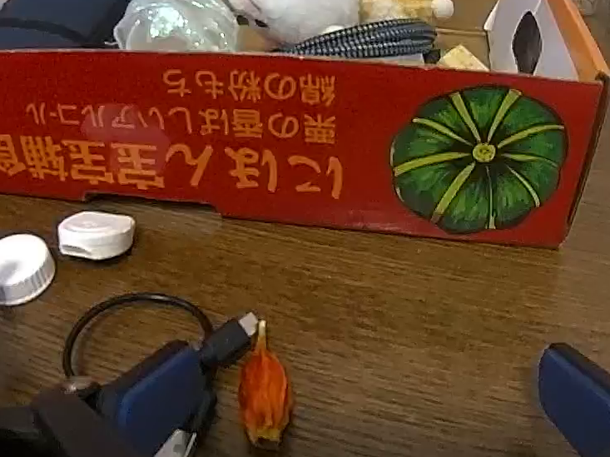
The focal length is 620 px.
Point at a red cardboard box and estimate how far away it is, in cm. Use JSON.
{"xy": [205, 151], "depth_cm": 21.4}
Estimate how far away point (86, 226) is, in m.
0.206
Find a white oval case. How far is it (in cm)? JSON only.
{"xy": [96, 235], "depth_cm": 20.2}
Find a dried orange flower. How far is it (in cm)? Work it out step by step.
Location: (265, 393)
Edges: (238, 382), (290, 382)
Span in pixels = 290 − 238 = 52 px
Real span ≈ 1.4 cm
Distance from the camera = focal length × real span / span in pixels = 620 × 1.4 / 52 = 16.7 cm
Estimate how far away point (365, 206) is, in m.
0.222
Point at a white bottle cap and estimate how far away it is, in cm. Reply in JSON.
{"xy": [13, 268], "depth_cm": 19.1}
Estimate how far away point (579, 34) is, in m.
0.219
